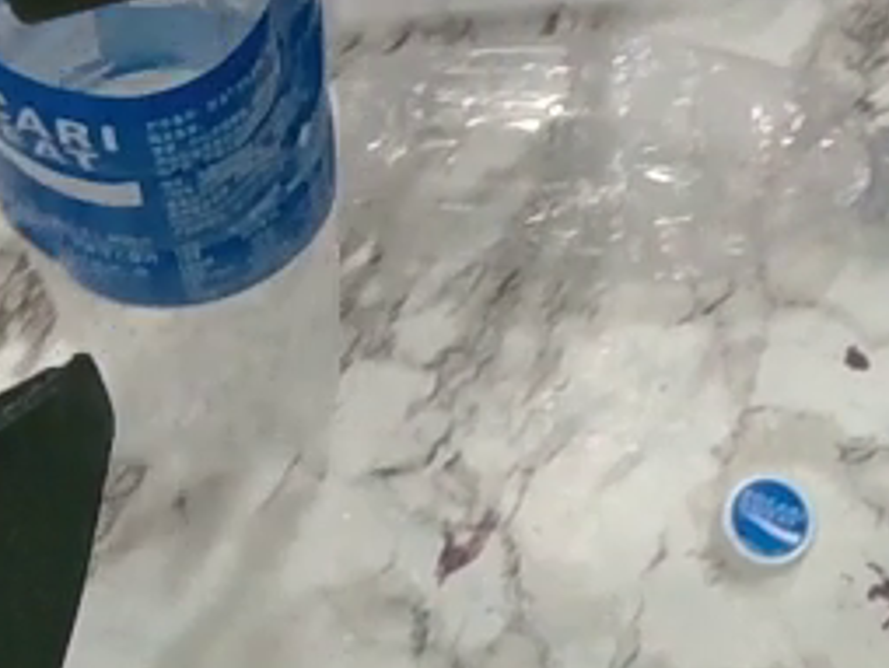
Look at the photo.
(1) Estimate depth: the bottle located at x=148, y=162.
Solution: 224mm
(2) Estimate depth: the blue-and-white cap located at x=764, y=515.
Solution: 425mm
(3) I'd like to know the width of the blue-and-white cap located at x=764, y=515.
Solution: 29mm
